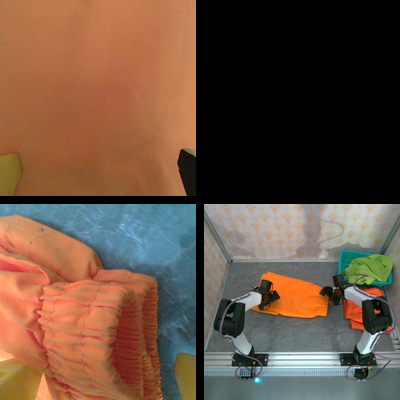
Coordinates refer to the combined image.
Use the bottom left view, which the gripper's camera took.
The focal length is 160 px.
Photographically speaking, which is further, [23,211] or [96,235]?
[23,211]

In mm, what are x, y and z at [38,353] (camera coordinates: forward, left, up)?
(79, 29, -25)

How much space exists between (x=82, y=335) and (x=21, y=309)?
1.30 inches

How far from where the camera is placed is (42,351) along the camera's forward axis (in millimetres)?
79

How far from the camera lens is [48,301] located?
7.7cm

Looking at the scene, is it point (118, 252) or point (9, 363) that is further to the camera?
point (118, 252)

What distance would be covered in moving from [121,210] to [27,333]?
91 millimetres

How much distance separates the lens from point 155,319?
9.5cm

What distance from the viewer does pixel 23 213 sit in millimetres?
147

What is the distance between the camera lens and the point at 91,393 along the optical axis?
78 millimetres

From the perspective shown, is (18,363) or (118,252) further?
(118,252)

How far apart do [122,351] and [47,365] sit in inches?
1.54

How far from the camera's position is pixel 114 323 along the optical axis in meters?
0.067

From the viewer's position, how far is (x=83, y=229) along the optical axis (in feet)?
0.390

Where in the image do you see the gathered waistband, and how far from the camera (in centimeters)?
(98, 339), 6.8 centimeters

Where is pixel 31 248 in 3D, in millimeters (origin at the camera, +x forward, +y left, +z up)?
(108, 44, 36)

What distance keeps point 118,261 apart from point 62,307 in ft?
0.187

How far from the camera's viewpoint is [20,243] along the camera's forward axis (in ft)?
0.362
